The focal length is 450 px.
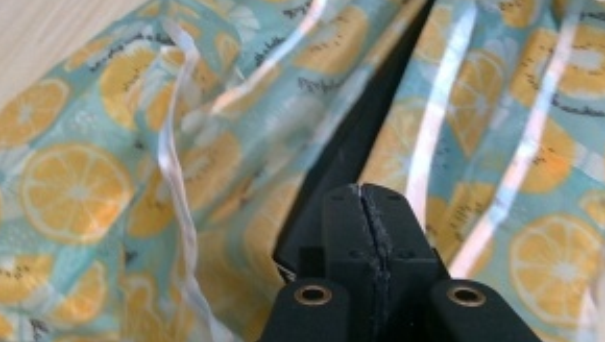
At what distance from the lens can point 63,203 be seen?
0.695ft

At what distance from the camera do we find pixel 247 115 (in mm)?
223

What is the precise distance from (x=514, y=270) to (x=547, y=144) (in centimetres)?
6.4

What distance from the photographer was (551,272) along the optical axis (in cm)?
18.1

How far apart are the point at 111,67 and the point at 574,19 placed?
0.25 metres

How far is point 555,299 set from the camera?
0.582ft

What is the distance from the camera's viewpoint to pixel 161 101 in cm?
23.3

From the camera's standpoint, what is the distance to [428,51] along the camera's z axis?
208 mm

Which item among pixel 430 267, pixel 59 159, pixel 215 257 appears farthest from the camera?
pixel 59 159

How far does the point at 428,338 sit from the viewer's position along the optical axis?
7.4cm

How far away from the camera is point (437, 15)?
0.721 feet

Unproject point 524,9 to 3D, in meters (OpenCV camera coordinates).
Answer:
(0.118, -0.086, 0.239)

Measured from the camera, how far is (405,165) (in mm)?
177

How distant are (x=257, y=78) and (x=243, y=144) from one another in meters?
0.05

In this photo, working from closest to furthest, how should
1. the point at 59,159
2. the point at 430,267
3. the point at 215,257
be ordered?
the point at 430,267, the point at 215,257, the point at 59,159

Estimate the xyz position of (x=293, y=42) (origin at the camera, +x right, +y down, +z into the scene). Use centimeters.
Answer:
(-0.5, -7.1, 25.6)

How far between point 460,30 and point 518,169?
7.1 cm

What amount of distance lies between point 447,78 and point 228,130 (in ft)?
0.34

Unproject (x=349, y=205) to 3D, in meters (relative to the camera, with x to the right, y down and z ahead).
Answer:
(0.011, 0.008, 0.105)

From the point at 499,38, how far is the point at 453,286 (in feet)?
0.62

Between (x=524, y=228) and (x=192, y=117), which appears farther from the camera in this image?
(x=192, y=117)

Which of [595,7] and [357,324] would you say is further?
[595,7]
